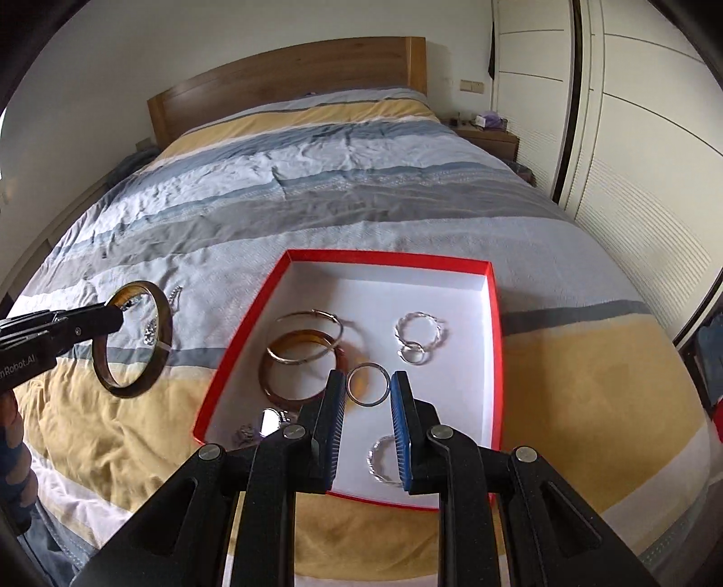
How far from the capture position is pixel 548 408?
17.7 centimetres

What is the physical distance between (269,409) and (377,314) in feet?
0.419

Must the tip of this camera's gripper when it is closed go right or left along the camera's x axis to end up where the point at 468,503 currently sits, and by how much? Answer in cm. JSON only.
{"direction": "right", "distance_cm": 2.1}

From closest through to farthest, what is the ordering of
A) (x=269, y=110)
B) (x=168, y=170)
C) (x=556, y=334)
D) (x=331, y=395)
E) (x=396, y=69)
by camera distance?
1. (x=331, y=395)
2. (x=556, y=334)
3. (x=168, y=170)
4. (x=269, y=110)
5. (x=396, y=69)

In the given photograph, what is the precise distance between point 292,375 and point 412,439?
0.167m

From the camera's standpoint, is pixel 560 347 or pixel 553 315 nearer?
pixel 560 347

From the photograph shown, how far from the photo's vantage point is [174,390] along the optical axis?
212 mm

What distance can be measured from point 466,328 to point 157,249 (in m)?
0.510

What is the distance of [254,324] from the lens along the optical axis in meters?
0.235

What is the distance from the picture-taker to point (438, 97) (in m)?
1.401

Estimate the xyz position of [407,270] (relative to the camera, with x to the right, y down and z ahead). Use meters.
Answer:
(0.038, -0.036, 0.266)

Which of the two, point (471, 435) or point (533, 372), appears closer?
point (471, 435)

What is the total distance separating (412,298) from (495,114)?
5.877 feet

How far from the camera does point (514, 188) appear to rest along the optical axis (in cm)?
45.3

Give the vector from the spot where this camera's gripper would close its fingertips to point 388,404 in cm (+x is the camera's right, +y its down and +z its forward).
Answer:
(1.4, 3.7, 7.4)

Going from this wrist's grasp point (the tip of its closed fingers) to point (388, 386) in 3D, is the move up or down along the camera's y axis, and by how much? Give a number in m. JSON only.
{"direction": "down", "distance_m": 0.024}

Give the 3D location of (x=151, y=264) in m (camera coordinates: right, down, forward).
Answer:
(-0.365, -0.073, 0.361)

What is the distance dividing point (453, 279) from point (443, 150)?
1.824 feet

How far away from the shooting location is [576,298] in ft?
0.832

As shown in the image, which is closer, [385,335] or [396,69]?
[385,335]

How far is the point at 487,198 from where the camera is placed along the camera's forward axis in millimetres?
417

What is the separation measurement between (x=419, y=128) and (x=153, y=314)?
98.1cm

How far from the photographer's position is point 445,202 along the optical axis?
0.406 m

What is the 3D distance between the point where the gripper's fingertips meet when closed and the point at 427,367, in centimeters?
10.3

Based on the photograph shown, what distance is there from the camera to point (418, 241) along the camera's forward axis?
1.071 feet

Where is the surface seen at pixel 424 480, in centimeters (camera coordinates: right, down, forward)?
(1.5, 4.6, 6.3)

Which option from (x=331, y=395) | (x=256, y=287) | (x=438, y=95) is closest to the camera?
(x=331, y=395)
